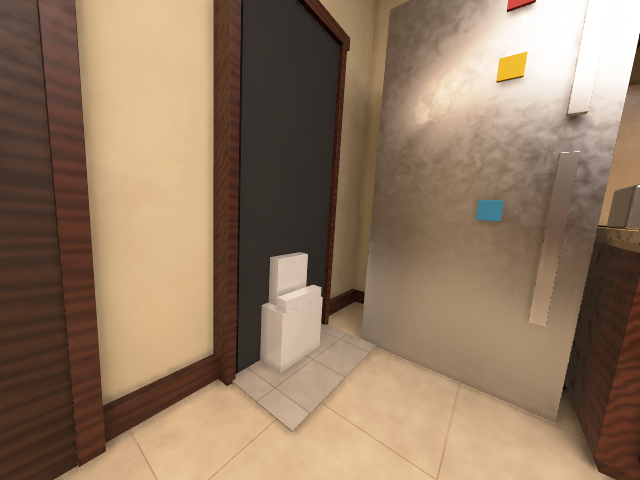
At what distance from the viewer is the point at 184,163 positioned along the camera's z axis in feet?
3.34

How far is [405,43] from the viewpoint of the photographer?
1366 mm

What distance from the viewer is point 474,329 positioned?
1259 mm

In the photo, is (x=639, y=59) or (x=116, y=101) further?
(x=639, y=59)

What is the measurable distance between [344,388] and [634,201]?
1470 mm

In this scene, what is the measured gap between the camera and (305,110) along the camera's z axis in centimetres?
141.8

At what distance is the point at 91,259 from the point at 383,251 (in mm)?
1378

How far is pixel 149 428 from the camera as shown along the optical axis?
0.95 metres

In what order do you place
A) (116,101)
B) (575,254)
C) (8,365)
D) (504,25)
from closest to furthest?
1. (8,365)
2. (116,101)
3. (575,254)
4. (504,25)

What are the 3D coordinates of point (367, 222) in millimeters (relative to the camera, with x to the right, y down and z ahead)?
(454, -167, 2272)

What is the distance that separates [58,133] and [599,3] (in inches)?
74.77

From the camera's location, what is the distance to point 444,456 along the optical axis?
0.91 meters

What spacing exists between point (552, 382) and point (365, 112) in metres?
2.22

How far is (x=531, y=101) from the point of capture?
1064 mm

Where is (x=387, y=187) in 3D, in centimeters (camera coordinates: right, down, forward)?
(42.3, -32.9, 148.9)

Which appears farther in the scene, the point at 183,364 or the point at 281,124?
the point at 281,124

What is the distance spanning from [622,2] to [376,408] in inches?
75.16

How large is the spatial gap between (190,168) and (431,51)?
4.571 ft

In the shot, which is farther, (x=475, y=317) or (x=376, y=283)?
(x=376, y=283)

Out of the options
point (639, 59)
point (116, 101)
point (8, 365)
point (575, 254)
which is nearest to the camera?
point (8, 365)

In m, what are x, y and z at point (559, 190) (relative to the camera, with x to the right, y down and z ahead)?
(1.004, -0.207, 0.995)

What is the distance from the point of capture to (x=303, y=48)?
134.2cm

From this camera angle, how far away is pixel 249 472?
0.81 m
